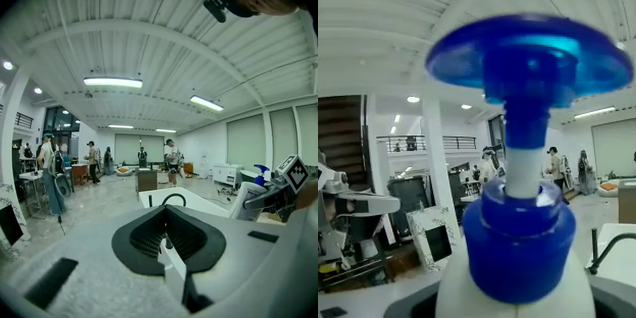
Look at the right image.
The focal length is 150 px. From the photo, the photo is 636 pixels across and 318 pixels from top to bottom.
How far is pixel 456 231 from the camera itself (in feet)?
7.510

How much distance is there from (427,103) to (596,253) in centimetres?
279.2

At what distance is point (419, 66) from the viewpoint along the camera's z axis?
2091 mm

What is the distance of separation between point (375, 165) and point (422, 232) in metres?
1.151

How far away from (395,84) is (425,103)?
0.587 metres

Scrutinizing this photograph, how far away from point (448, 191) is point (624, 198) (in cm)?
243.9

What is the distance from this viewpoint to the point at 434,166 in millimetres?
2383

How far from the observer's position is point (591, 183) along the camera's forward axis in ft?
13.523

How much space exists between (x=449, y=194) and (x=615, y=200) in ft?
13.131

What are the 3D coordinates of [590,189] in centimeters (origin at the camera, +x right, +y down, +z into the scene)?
(369.6, 84.7, 410.3)

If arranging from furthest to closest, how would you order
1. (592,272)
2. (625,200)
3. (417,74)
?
(417,74), (625,200), (592,272)

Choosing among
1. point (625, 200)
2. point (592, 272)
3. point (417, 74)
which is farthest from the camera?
point (417, 74)

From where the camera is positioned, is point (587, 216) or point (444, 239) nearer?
point (444, 239)

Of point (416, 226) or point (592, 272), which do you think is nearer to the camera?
point (592, 272)

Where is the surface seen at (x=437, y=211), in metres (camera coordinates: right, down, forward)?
(-0.493, 0.616, 1.814)

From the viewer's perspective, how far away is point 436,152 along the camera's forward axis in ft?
8.035

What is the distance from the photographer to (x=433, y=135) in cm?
247.8

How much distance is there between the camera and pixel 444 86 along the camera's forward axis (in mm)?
2812

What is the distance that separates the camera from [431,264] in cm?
157.4

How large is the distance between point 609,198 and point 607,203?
2.037 feet

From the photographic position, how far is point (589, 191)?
4.105 m

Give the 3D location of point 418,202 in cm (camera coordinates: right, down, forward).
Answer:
(-95.0, 65.1, 239.0)
